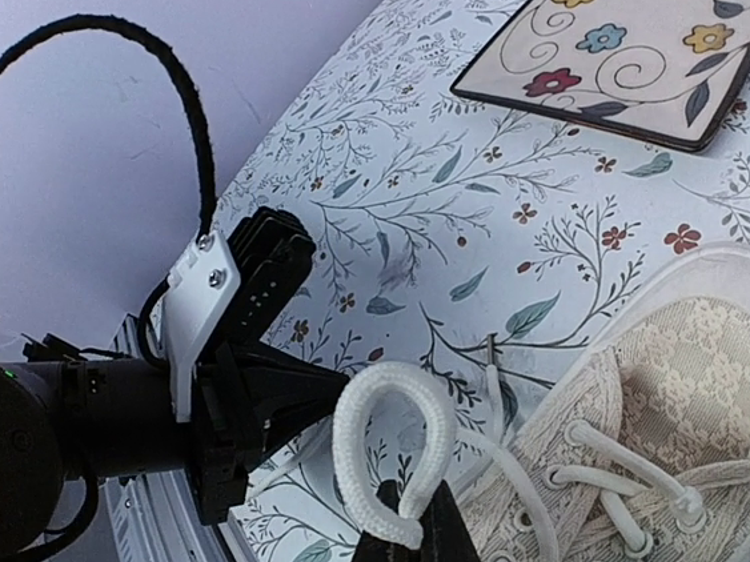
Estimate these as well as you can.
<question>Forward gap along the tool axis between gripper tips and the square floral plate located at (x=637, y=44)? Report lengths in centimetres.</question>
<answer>22.8 cm</answer>
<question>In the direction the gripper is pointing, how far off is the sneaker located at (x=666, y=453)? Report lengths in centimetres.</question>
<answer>2.2 cm</answer>
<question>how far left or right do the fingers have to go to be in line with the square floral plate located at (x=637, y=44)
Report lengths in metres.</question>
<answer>right by 0.151 m</answer>
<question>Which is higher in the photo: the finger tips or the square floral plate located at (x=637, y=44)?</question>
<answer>the square floral plate located at (x=637, y=44)</answer>
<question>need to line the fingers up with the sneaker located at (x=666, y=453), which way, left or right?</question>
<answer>right</answer>
